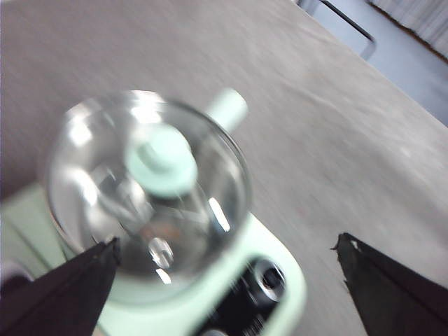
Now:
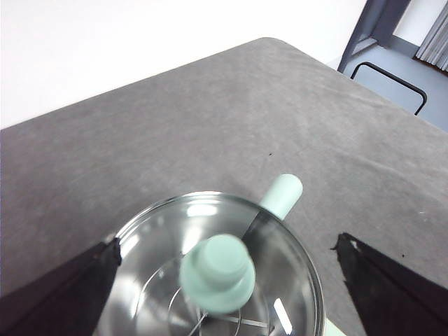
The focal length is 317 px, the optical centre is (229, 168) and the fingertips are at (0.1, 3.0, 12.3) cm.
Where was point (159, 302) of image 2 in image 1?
[108, 193]
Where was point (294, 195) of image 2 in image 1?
[238, 112]
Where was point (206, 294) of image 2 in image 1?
[150, 177]
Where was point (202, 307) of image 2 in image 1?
[147, 188]
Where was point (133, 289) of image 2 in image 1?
[83, 182]
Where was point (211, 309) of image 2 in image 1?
[155, 190]
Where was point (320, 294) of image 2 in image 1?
[250, 186]
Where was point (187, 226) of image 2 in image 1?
[134, 128]
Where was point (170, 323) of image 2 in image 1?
[119, 216]
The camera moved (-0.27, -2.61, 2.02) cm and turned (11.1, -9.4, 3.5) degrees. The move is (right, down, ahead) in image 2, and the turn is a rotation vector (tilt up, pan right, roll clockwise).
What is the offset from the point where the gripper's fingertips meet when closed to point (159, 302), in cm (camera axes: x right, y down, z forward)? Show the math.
Same point in image 1: (108, 193)
Lens distortion: small
With the camera's turn undone = (108, 193) rotated by (-11.1, 9.4, -3.5) degrees = (165, 260)
Parallax in y = 260 - 302 = -42 px
Pixels from centre = 260 - 168 = 92 px
Depth = (focal length * move down - pixels from centre * move ahead) / parallax = (317 * (-2.61) - 92 * 2.02) / (-42) = (-827.37 - 185.84) / (-42) = -1013.21 / (-42) = 24.1 cm
Right of the camera = (x - centre x) * depth / focal length = (159 - 229) * 24.1 / 317 = -5.3 cm
Down from the camera = (y - centre y) * depth / focal length = (302 - 168) * 24.1 / 317 = 10.2 cm
From the fingertips = (right, down, depth) - fingertips = (-5.3, 10.2, 24.1) - (0.1, 3.0, 12.3) = (-5.4, 7.2, 11.8) cm
Between the fingers? no
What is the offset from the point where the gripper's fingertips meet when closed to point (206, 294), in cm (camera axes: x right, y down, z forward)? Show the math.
Same point in image 1: (150, 177)
Lens distortion: small
With the camera's turn undone = (150, 177) rotated by (-11.1, 9.4, -3.5) degrees = (205, 242)
Parallax in y = 242 - 294 = -52 px
Pixels from centre = 242 - 168 = 74 px
Depth = (focal length * move down - pixels from centre * move ahead) / parallax = (317 * (-2.61) - 74 * 2.02) / (-52) = (-827.37 - 149.48) / (-52) = -976.85 / (-52) = 18.8 cm
Right of the camera = (x - centre x) * depth / focal length = (206 - 229) * 18.8 / 317 = -1.4 cm
Down from the camera = (y - centre y) * depth / focal length = (294 - 168) * 18.8 / 317 = 7.5 cm
From the fingertips = (right, down, depth) - fingertips = (-1.4, 7.5, 18.8) - (0.1, 3.0, 12.3) = (-1.5, 4.5, 6.5) cm
Between the fingers? no
